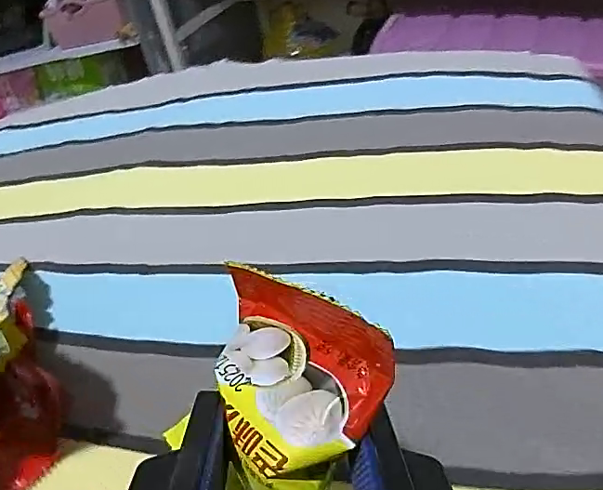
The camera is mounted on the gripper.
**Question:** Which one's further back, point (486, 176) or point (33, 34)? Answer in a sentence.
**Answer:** From the camera's viewpoint, the farther of point (486, 176) and point (33, 34) is point (33, 34).

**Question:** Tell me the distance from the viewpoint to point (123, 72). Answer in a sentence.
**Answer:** The distance from the camera to point (123, 72) is 119 centimeters.

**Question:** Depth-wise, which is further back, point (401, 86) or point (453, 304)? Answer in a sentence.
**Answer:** Of point (401, 86) and point (453, 304), the camera is farther from point (401, 86).

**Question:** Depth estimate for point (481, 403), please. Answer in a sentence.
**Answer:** The z-distance from the camera to point (481, 403) is 20 centimeters.

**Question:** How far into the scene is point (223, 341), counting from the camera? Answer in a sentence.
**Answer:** The scene depth at point (223, 341) is 25 centimeters.

